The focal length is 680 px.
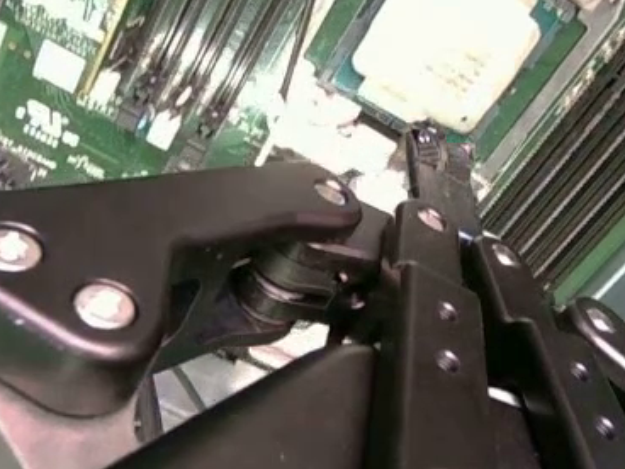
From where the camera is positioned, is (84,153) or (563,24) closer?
(563,24)

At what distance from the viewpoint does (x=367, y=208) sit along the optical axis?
0.427ft

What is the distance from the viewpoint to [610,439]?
84 mm

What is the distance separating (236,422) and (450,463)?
0.022 m

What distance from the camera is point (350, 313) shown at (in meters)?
0.117

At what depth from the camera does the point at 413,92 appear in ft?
0.632

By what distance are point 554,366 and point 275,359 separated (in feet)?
0.583

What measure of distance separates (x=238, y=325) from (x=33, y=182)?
0.490 feet

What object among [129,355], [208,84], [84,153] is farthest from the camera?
[84,153]

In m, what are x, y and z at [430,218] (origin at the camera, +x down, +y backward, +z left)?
(-0.003, -0.130, -0.023)

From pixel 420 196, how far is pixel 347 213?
30 mm

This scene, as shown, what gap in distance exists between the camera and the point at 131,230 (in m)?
0.086

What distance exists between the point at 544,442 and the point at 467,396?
0.052 feet

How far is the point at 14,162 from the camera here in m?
0.229

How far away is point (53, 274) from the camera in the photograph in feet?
0.242

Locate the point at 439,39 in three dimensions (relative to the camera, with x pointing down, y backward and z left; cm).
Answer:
(-5.4, -18.4, -3.5)

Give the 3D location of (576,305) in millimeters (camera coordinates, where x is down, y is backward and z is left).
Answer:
(13, -123, -50)

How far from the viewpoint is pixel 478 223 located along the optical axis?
0.460 feet

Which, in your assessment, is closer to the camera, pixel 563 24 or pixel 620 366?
pixel 620 366

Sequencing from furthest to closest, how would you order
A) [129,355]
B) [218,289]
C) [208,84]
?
1. [208,84]
2. [218,289]
3. [129,355]

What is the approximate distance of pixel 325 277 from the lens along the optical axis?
0.376ft
